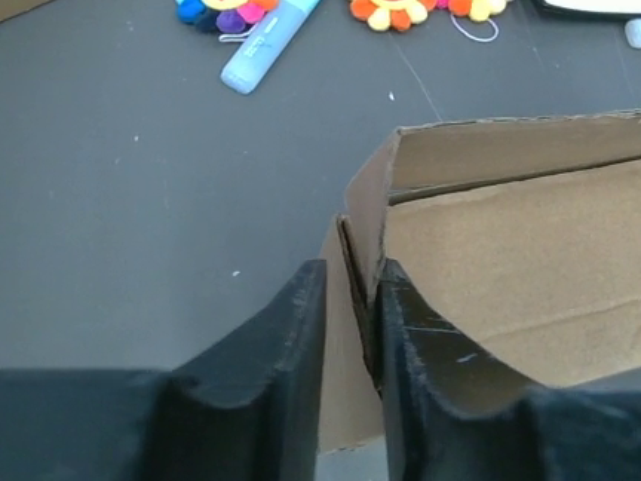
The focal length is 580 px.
Estimate the true distance between the surface at <539, 288> and the surface at <21, 220>.
A) 29 centimeters
B) 42 centimeters
C) 19 centimeters
A) 29 centimeters
How far apart are the surface at <585, 112> and the surface at <119, 33> in real space, point to point?
A) 110 centimeters
B) 49 centimeters
C) 74 centimeters
D) 33 centimeters
D) 33 centimeters
Would you say the surface at <539, 288> sits under 10 centimeters away from the camera?
A) No
B) Yes
A) No
What's the z-distance of the surface at <287, 207> from the camera?
A) 20 centimeters
B) 7 centimeters
C) 35 centimeters
D) 12 centimeters
C) 35 centimeters
